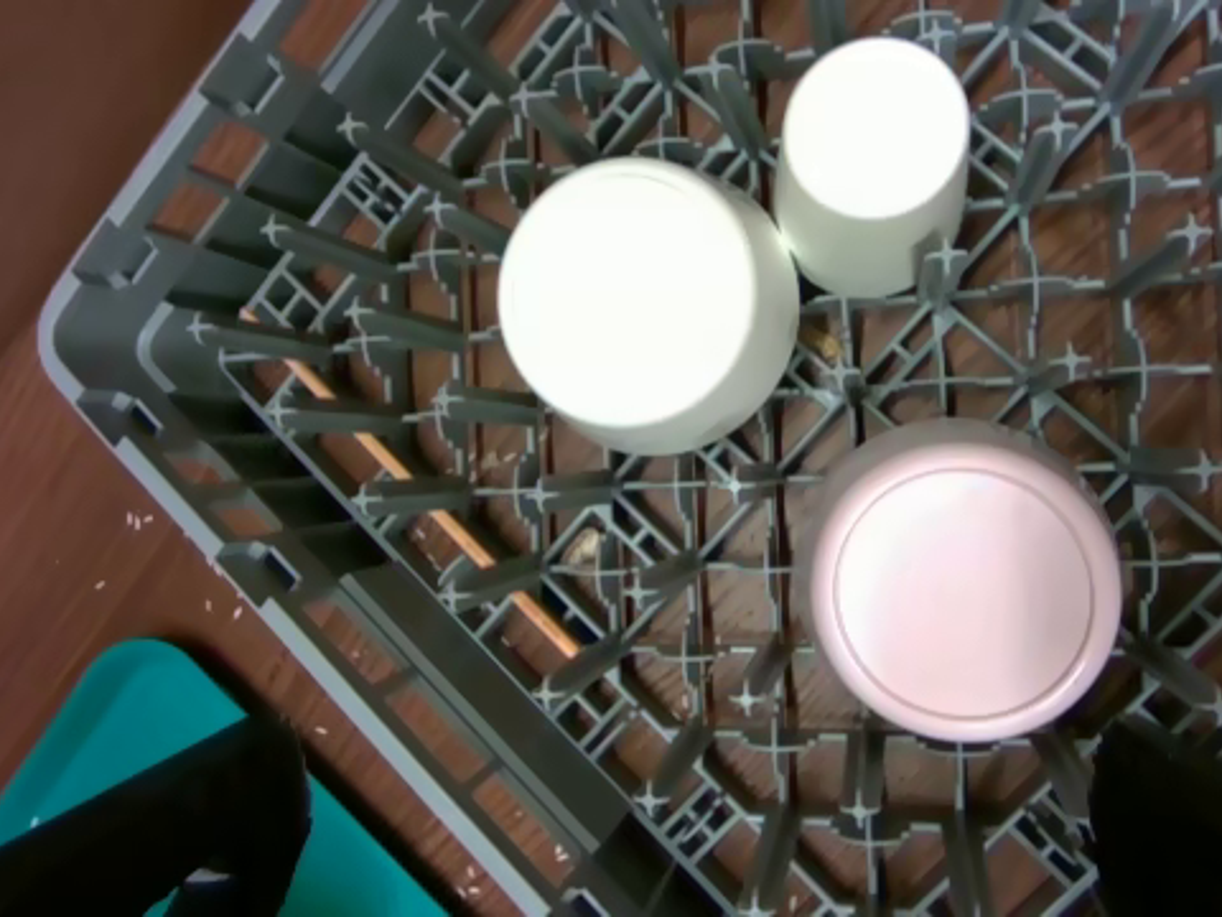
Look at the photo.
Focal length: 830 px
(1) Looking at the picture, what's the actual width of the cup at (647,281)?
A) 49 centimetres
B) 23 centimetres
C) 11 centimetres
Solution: C)
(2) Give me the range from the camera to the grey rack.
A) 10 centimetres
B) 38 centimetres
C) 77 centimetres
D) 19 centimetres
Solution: B)
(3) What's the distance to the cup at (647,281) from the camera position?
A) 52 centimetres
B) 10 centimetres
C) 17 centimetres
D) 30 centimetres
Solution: D)
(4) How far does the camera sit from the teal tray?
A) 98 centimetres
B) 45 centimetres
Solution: B)
